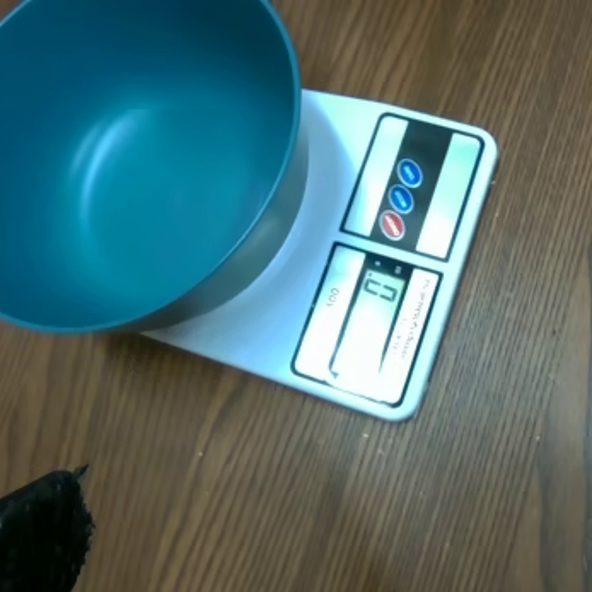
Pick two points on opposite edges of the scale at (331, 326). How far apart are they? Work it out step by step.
Real size ≈ 15.2 cm
Opposite edges: (279, 383), (376, 103)
Size in pixels = sqrt((376 - 279)^2 + (383 - 103)^2) = 296 px
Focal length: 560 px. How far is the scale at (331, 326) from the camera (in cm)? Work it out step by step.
Distance from the camera = focal length * real size / size in pixels = 560 * 15.2 / 296 = 28.8 cm
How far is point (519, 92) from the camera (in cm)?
29.6
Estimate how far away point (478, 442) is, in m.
0.258
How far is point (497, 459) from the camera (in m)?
0.254
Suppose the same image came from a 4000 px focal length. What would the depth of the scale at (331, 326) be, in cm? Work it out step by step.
Distance from the camera = focal length * real size / size in pixels = 4000 * 15.2 / 296 = 205.4 cm
